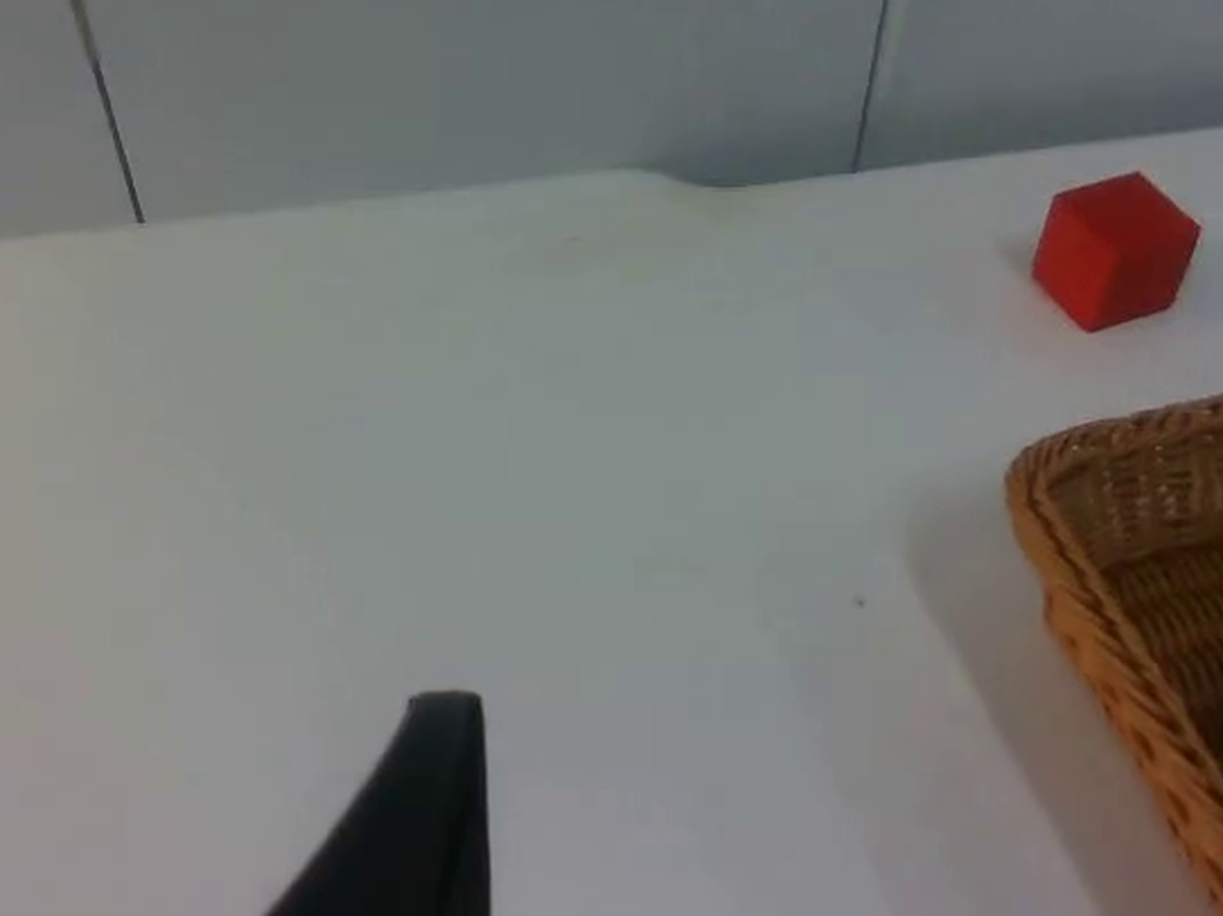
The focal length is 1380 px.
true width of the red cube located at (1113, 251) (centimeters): 8
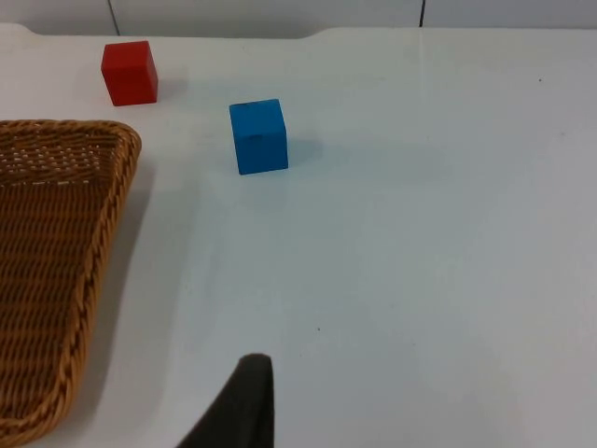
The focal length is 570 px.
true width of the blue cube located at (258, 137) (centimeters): 5
